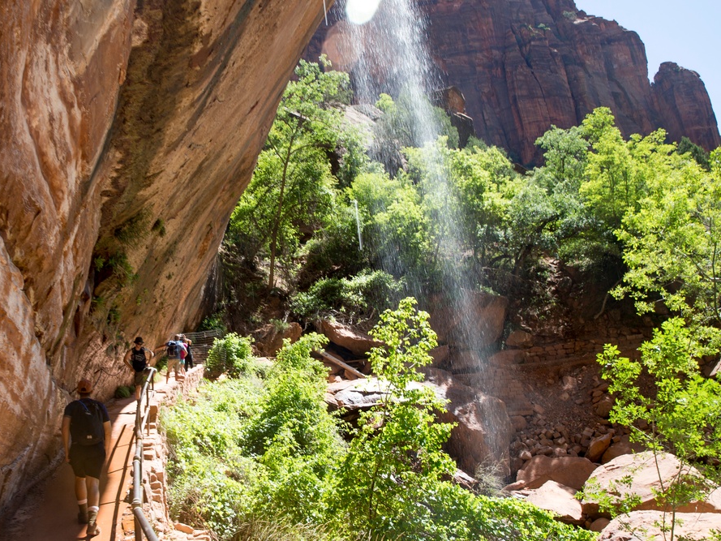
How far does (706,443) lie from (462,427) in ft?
26.7

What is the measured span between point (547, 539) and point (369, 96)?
46242mm

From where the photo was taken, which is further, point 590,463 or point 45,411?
point 590,463

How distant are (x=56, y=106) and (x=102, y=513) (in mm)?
3877

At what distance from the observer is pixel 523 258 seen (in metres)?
25.7

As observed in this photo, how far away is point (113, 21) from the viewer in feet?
19.1

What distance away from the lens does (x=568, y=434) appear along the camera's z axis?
1930cm

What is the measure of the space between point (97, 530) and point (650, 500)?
11269 mm

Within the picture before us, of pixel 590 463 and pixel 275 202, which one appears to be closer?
pixel 590 463

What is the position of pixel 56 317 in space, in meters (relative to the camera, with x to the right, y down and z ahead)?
(-3.55, 0.55, 6.47)

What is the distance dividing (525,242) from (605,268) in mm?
3772

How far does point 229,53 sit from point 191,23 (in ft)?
3.61

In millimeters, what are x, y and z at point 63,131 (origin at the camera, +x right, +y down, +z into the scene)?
(-2884, -1348, 5381)

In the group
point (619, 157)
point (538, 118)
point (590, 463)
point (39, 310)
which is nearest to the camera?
point (39, 310)

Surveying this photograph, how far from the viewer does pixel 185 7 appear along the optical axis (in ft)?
22.2

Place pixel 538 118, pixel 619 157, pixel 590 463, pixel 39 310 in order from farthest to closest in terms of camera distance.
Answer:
pixel 538 118 → pixel 619 157 → pixel 590 463 → pixel 39 310

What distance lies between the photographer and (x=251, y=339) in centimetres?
1885

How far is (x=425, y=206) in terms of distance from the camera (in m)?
24.8

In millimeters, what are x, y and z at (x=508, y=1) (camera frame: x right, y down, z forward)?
(15151, -27613, 56185)

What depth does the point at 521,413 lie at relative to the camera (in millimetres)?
20581

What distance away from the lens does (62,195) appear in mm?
5727

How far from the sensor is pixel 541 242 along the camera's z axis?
2521cm

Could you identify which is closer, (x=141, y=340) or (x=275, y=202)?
(x=141, y=340)
